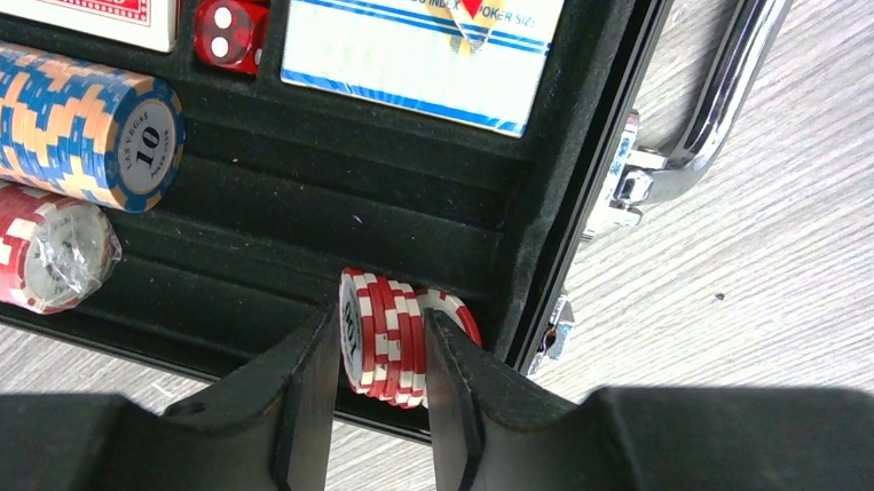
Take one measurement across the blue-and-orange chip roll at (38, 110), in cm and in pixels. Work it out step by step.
Real span ≈ 3.7 cm
Endpoints: (21, 183), (52, 53)
Span in pixels = √((52 − 21)² + (183 − 53)²) = 134 px
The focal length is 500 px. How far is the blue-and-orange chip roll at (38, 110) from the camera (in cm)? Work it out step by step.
Distance = focal length × real span ÷ span in pixels = 500 × 3.7 ÷ 134 = 13.8 cm
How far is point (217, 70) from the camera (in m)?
0.136
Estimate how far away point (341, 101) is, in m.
0.131
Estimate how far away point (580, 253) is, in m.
0.164
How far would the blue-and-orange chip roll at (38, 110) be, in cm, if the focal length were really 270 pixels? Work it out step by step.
Distance = focal length × real span ÷ span in pixels = 270 × 3.7 ÷ 134 = 7.5 cm
